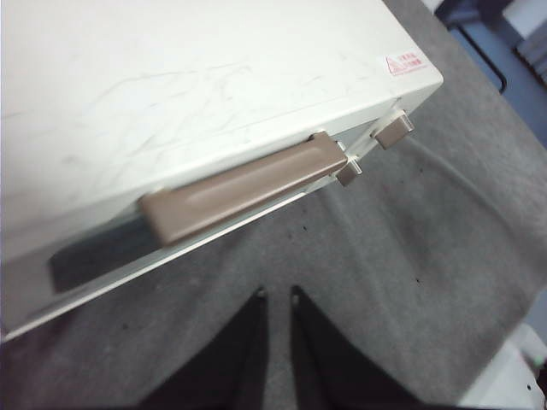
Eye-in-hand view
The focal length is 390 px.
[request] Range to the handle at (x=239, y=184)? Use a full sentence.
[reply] The handle at (x=239, y=184) is at a depth of 213 millimeters.
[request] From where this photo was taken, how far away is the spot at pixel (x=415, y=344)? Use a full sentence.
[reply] From where the picture was taken, the spot at pixel (x=415, y=344) is about 450 millimeters away.
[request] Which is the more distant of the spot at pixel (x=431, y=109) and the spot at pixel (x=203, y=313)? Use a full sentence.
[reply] For the spot at pixel (x=431, y=109) versus the spot at pixel (x=203, y=313), the deeper object is the spot at pixel (x=431, y=109).
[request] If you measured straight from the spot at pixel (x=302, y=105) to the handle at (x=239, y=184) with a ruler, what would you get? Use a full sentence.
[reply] A string stretched from the spot at pixel (x=302, y=105) to the handle at (x=239, y=184) would measure 70 millimeters.
